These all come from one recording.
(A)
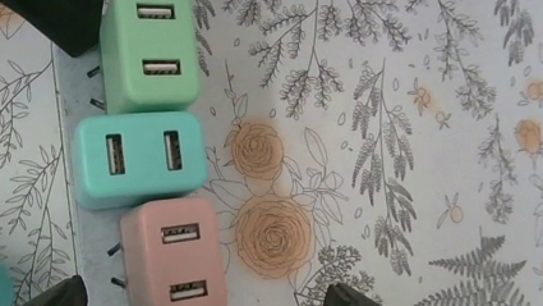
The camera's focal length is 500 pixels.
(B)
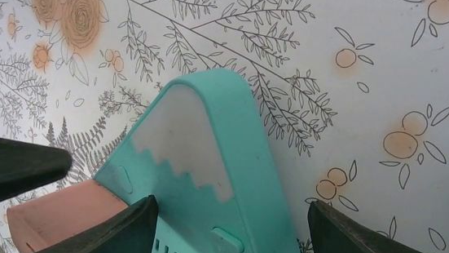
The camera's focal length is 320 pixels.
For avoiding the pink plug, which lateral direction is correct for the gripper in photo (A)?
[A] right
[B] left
A
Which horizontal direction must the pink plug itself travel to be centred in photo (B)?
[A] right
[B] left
A
